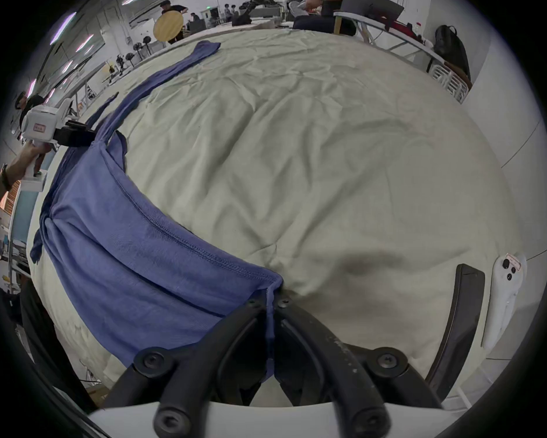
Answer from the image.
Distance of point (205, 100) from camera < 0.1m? No.
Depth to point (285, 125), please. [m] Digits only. 0.144
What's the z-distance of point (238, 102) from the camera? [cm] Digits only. 16.3
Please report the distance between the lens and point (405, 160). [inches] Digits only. 5.0
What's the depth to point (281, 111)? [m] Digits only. 0.152
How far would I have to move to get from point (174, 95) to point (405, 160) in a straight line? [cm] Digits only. 33.9
